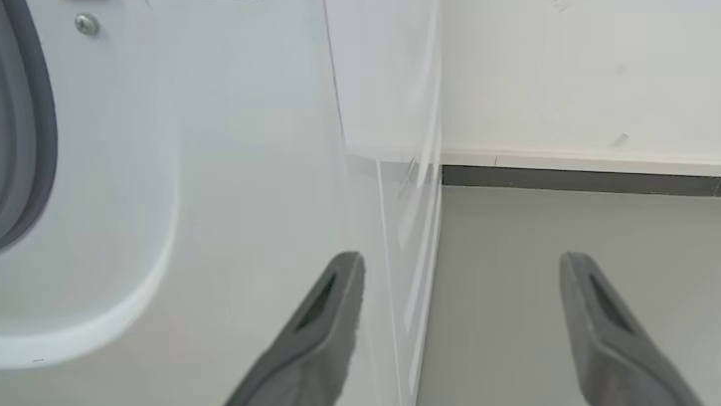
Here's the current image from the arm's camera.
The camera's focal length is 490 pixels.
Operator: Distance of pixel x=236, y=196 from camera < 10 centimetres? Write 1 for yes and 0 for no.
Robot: 0
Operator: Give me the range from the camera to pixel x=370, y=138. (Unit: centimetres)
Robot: 25.5 centimetres.
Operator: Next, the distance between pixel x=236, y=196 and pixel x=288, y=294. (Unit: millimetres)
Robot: 65 millimetres.
